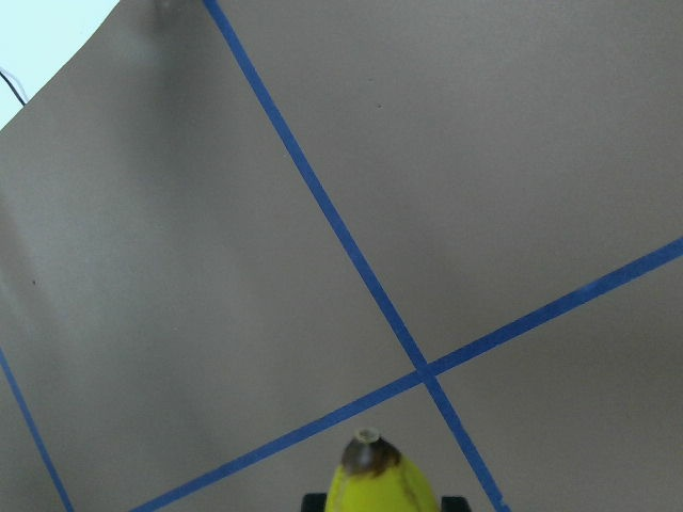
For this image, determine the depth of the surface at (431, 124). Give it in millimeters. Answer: Close to 351 millimeters.
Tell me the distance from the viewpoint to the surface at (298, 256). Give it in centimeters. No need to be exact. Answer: 39 centimeters or so.
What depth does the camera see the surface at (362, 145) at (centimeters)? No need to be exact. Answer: Close to 37 centimeters.
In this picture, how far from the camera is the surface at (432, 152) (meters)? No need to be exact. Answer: Roughly 0.35 meters from the viewpoint.
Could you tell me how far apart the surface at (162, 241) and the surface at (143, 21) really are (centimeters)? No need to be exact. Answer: 19 centimeters or so.
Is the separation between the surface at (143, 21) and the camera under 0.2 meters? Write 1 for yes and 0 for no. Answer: 0
